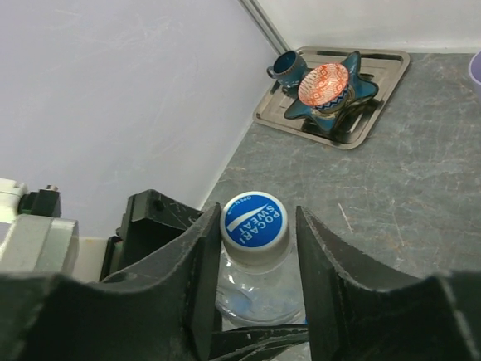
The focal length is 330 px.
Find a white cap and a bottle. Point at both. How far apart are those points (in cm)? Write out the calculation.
White cap: pixel (255, 231), depth ≈ 13.4 cm
Bottle: pixel (259, 284), depth ≈ 16.2 cm
Offset in the image plane ≈ 3.2 cm
Depth offset = 16.2 − 13.4 = 2.8 cm
Straight-line distance = √(offset in the image plane² + depth offset²) = √(3.2² + 2.8²) = 4.3 cm
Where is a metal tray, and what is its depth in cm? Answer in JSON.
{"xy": [384, 67], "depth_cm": 71.7}
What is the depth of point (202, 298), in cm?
9.4
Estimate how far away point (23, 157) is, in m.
0.612
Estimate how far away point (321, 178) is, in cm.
67.3
